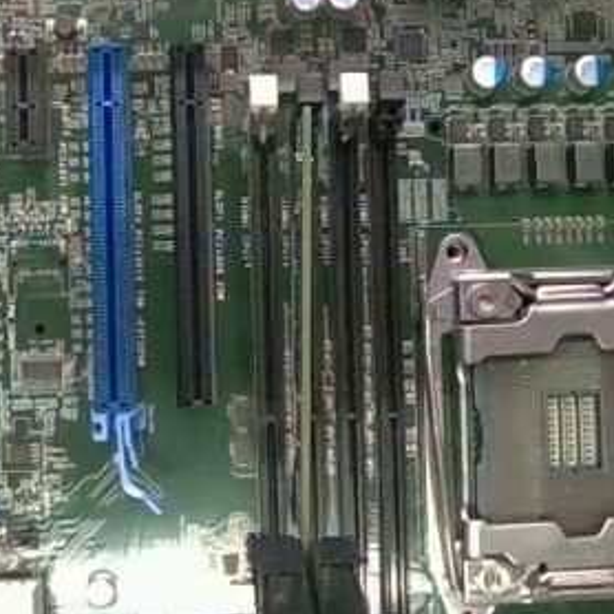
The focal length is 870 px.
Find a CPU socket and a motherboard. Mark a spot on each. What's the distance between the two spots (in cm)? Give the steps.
CPU socket: at (577, 464), depth ≈ 22.2 cm
Motherboard: at (140, 241), depth ≈ 22.3 cm
Gap across the image ≈ 12.6 cm
Depth gap = 22.3 - 22.2 = 0.1 cm
Distance = √(gap across the image² + depth gap²) = √(12.6² + 0.1²) = 12.6 cm
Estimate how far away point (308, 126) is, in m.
0.215
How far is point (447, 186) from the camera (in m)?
0.225
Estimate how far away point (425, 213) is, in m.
0.225
